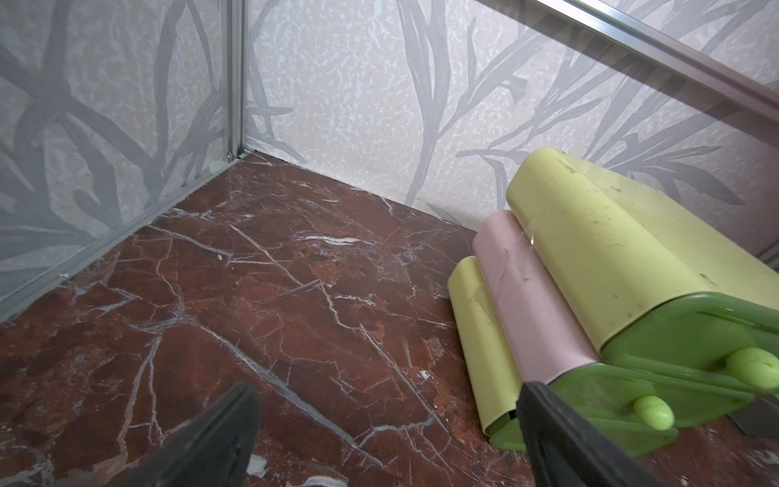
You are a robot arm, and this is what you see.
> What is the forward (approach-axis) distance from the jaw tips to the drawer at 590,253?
11.3 cm.
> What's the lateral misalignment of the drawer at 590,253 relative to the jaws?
15.0 cm right.
